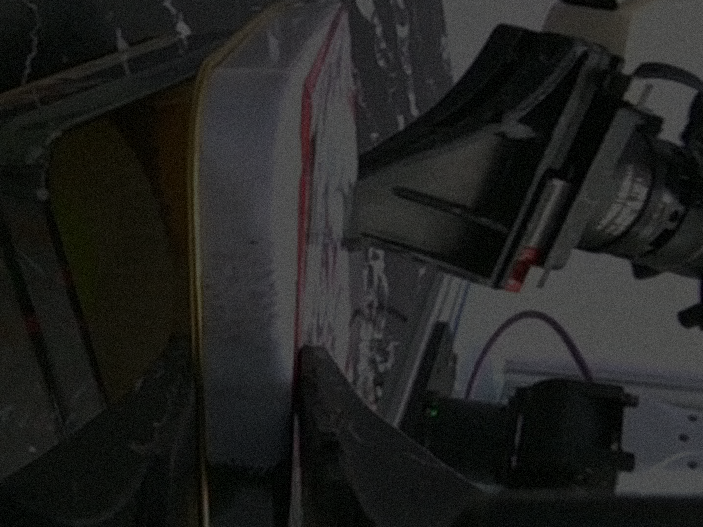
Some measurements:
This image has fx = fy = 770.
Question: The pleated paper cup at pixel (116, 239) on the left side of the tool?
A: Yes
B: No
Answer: A

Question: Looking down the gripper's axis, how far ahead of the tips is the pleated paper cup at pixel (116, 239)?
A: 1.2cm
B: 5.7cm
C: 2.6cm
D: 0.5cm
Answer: C

